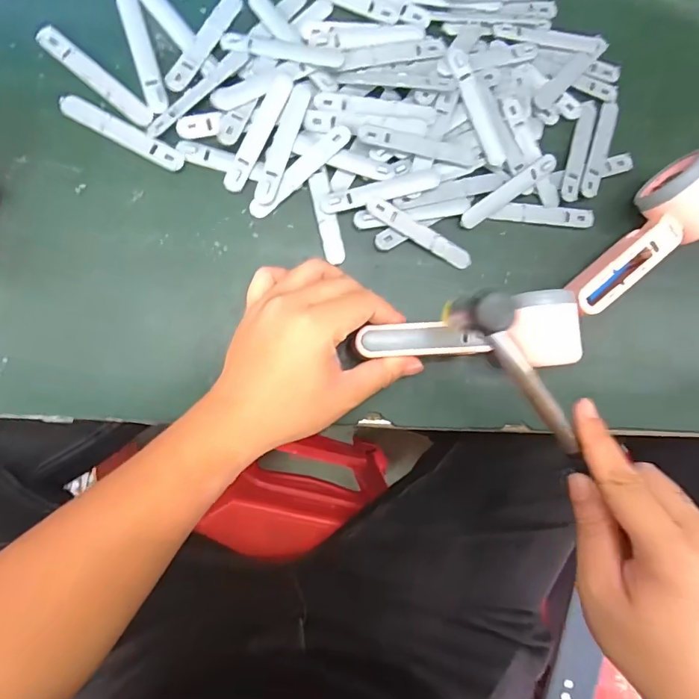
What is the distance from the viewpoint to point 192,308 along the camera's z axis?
344 mm

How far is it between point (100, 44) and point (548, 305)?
379 mm

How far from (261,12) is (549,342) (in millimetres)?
332

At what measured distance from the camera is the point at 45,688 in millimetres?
248

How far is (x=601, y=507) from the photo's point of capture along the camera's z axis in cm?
26.4

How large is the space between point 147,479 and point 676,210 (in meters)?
0.433

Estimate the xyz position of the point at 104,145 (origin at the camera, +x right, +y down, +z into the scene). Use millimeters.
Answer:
(-179, -150, 335)

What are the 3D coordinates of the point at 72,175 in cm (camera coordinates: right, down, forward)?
(-20.3, -12.7, 33.4)

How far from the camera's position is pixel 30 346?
325 millimetres

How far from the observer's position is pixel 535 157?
0.374m

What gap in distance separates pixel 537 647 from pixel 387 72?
0.529 metres

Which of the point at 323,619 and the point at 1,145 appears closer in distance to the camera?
the point at 1,145

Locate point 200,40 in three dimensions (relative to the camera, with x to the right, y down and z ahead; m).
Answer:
(-0.113, -0.234, 0.347)

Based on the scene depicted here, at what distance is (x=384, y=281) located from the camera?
36.4 cm

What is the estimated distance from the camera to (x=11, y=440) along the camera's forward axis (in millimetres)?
440

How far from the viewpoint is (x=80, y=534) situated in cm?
26.8

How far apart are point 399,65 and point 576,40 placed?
0.161 m

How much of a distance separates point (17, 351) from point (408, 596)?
38.7 cm

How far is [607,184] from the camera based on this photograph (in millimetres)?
388

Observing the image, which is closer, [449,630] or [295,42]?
[295,42]

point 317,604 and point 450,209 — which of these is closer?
point 450,209
